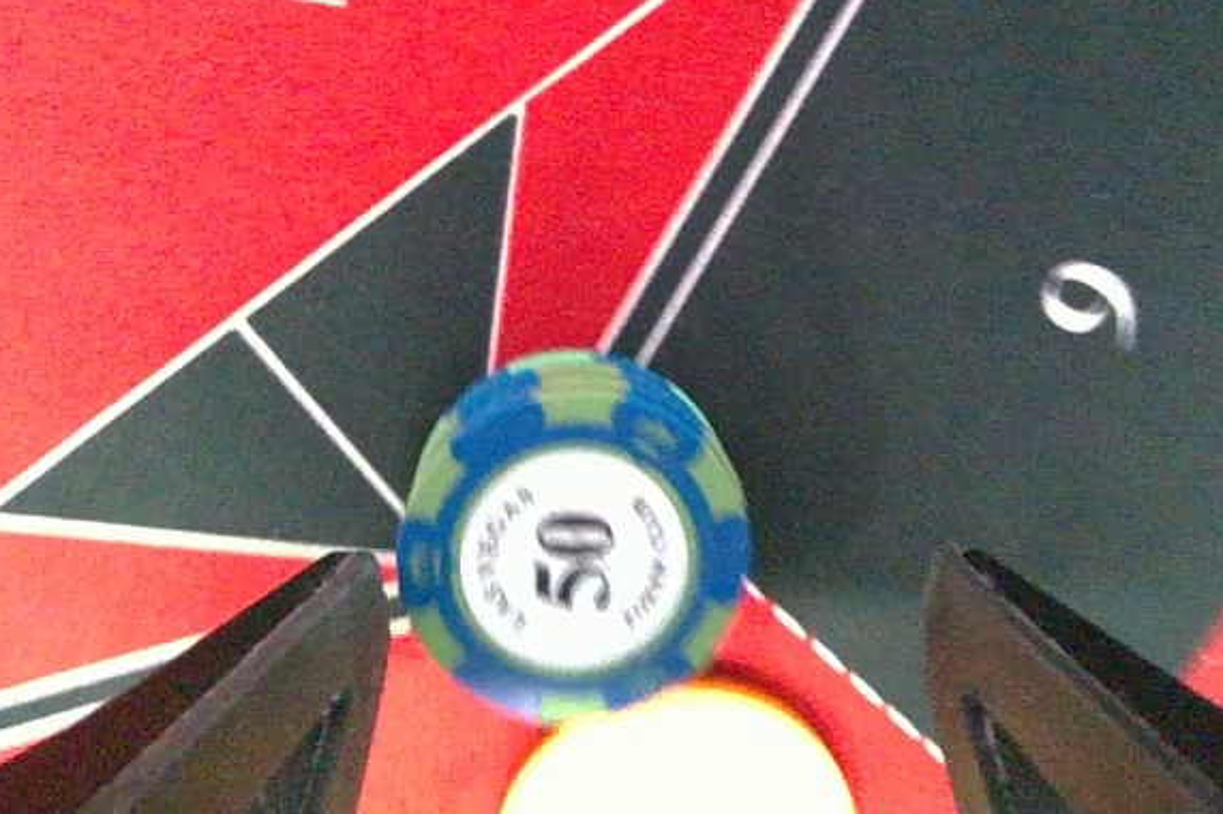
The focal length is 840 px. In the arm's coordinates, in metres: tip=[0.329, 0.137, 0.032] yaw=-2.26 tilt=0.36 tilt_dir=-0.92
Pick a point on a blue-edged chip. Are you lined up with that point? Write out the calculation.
Blue-edged chip: pixel (575, 536)
Spot straight below the gripper: (653, 598)
Offset right in the image ≈ -0.009 m
Offset up in the image ≈ 0.008 m
Image right, in the arm's axes = (cos(yaw), sin(yaw)) = (cos(-2.26), sin(-2.26)) = (-0.636, -0.772)
Image up, in the arm's axes = (-sin(yaw), cos(yaw)) = (0.772, -0.636)
Move = offset right · image right + offset up · image up = -0.009 · (-0.636, -0.772) + 0.008 · (0.772, -0.636) = (0.012, 0.002) m
New position = tip + move = (0.329, 0.137) + (0.012, 0.002) = (0.341, 0.139) m
Distance to move = √(0.012² + 0.002²) = 0.012 m
Lined up (within 0.02 m)? 0.012 < 0.02, so yes
